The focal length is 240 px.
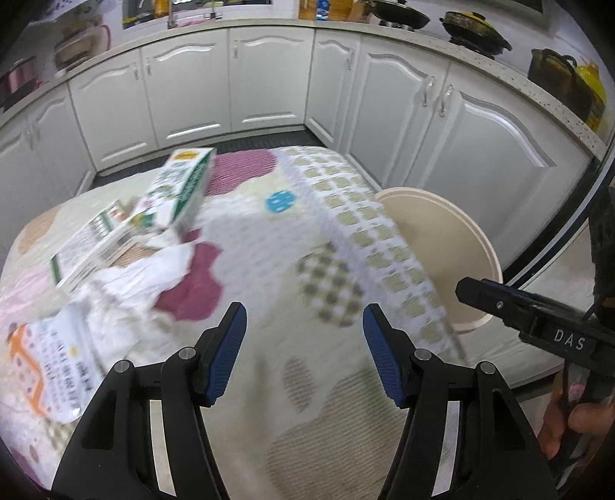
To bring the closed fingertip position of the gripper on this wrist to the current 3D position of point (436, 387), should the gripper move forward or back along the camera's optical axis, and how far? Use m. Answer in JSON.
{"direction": "back", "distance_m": 0.073}

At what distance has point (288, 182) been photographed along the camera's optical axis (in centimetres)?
25.4

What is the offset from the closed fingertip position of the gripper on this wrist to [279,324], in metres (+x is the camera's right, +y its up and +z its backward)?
(-0.018, -0.016, -0.031)

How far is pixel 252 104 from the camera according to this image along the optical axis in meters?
1.150

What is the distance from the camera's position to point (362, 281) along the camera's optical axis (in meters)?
0.188

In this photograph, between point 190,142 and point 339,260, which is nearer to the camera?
point 339,260

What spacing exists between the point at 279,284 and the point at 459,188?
0.624 metres

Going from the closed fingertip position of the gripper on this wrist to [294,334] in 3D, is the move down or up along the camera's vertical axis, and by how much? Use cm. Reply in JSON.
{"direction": "down", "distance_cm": 2.3}

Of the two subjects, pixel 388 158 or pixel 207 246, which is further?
pixel 388 158

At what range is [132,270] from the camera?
16.5 centimetres

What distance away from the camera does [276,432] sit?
11.6cm

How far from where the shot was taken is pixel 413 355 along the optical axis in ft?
0.243

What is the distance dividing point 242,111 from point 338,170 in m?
1.212

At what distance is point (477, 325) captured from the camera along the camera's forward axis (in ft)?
0.771

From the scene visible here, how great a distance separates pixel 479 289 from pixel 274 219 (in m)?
0.183

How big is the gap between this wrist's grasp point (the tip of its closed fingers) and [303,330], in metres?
0.036

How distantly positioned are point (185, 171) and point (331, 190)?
15.2 cm

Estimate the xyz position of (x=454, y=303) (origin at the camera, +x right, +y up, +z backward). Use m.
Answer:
(0.302, -0.105, -0.402)

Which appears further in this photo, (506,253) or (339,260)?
(506,253)

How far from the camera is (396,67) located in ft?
1.890

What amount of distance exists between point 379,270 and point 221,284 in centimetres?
13.1

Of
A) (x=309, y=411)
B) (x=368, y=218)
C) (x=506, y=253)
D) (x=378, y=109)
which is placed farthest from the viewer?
(x=378, y=109)

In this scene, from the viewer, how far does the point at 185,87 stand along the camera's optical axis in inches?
35.38

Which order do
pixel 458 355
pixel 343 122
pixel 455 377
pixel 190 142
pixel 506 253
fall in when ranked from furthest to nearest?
pixel 190 142 → pixel 343 122 → pixel 506 253 → pixel 458 355 → pixel 455 377

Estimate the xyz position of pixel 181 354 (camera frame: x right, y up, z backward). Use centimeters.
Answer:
(-4.5, -3.8, -7.3)

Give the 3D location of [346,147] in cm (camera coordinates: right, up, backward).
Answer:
(19.9, 49.8, -104.0)

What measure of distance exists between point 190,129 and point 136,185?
1.162 m
